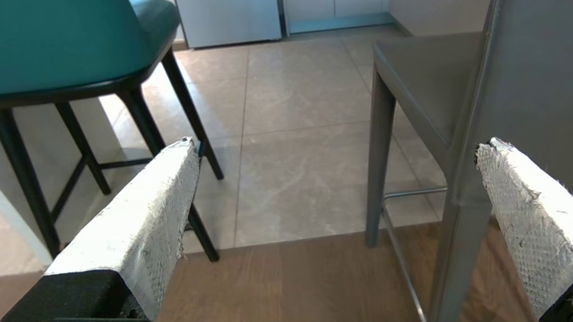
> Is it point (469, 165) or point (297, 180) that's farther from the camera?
point (297, 180)
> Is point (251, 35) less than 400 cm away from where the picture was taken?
yes
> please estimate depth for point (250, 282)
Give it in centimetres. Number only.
93
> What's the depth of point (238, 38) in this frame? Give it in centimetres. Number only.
233
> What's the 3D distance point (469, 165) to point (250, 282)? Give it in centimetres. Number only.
71
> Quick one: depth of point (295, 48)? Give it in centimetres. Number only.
223
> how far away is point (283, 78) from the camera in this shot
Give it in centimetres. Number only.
190
